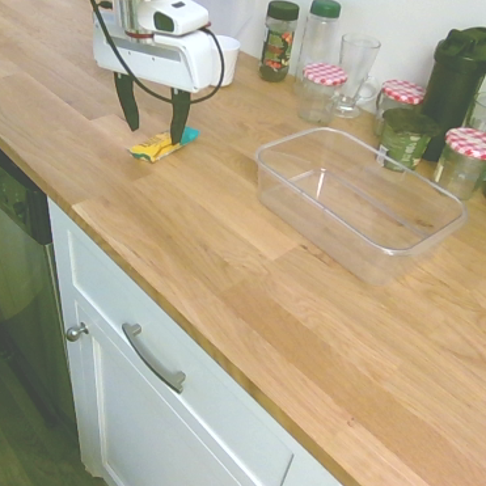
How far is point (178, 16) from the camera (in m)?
0.646
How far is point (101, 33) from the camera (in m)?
0.744
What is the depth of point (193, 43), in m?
0.660
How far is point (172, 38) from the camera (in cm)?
66.2
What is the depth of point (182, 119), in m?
0.758
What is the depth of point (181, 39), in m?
0.656
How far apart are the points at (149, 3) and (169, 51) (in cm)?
6.6
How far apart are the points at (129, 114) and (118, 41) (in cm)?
11.6
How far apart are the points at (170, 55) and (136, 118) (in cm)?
15.4
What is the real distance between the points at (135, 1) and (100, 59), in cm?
14.7
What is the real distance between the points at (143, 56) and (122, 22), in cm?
5.8
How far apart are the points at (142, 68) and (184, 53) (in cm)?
8.9
